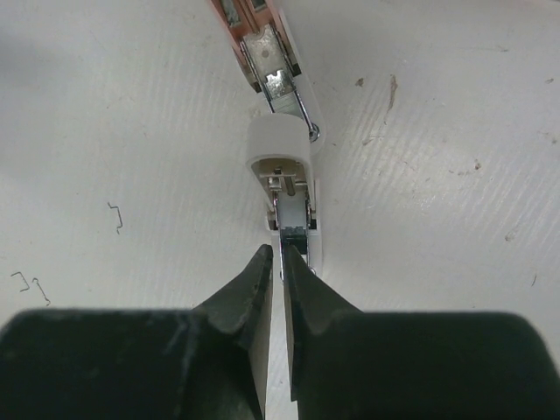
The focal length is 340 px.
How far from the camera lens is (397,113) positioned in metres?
0.167

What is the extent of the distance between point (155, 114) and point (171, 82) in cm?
1.9

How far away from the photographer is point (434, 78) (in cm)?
16.1

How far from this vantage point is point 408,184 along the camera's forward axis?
0.176 metres

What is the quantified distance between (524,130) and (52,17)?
0.242 meters

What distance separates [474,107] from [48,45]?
218mm

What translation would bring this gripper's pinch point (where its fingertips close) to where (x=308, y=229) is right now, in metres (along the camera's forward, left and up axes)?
(0.019, -0.015, 0.009)

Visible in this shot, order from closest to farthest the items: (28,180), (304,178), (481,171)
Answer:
(304,178) → (481,171) → (28,180)

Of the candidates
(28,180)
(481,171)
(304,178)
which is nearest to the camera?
(304,178)

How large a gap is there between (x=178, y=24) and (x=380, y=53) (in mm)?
100

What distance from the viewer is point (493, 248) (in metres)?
0.181

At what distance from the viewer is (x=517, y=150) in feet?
0.543

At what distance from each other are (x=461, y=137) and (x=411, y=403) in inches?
6.58

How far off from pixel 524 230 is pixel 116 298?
240 mm

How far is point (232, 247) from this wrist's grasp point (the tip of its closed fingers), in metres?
0.055

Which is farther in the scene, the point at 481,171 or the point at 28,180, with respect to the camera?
the point at 28,180

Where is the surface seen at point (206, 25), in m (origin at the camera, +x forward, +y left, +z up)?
(0.165, 0.037, 0.091)

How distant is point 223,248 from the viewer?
198 mm

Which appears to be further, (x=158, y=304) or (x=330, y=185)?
(x=158, y=304)

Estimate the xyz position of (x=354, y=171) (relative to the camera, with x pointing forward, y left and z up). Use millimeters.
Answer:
(177, -38, 21)

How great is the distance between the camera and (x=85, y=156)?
0.628ft

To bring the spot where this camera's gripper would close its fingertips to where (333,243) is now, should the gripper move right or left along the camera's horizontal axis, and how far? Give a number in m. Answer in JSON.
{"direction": "right", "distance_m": 0.031}

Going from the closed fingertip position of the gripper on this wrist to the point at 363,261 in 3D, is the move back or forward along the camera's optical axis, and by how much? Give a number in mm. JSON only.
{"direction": "forward", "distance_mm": 41}

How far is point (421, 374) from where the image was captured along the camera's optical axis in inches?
1.19

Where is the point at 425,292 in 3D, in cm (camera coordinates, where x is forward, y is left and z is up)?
(19.2, -8.2, -4.5)

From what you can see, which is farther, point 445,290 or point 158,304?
point 158,304

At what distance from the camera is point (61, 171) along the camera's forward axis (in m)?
0.195
